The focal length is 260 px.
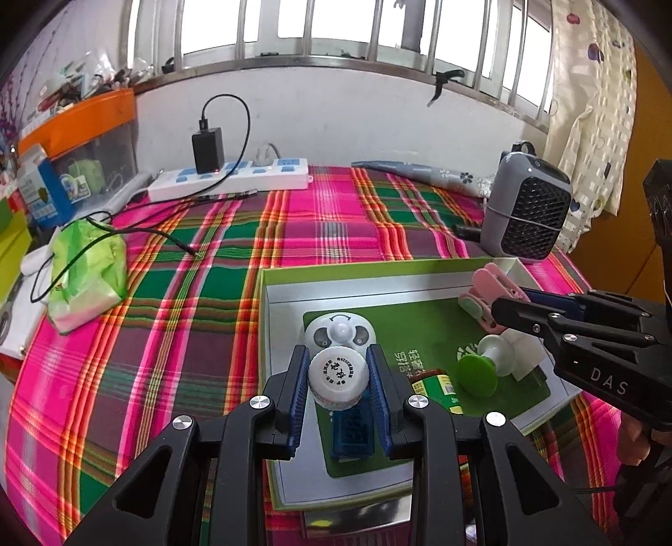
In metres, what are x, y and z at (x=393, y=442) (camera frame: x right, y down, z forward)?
(0.017, 0.046, 0.064)

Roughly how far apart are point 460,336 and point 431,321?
2.8 cm

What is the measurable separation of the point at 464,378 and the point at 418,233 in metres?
0.17

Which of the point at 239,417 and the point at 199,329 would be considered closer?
the point at 239,417

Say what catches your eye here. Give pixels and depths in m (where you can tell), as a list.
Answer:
- shallow green-lined box (269, 336)
- small white bottle (338, 377): 0.102 m
- green tissue pack (86, 273)
- white power strip (231, 179): 0.320 m

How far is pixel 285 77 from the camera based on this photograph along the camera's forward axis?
0.39m

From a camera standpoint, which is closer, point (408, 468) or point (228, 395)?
point (408, 468)

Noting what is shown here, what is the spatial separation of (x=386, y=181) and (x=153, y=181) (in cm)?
38.6

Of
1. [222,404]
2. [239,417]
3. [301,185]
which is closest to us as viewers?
[239,417]

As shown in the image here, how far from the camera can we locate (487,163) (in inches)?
22.39

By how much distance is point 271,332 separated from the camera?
175 mm

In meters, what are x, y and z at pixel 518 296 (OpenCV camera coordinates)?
(0.124, 0.007, 0.144)

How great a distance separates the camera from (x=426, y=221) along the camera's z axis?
0.32 m

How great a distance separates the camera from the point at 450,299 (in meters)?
0.21

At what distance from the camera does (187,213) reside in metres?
0.29

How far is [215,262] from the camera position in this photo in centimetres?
22.1

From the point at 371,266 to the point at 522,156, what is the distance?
0.21 meters

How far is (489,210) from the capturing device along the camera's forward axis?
246 mm
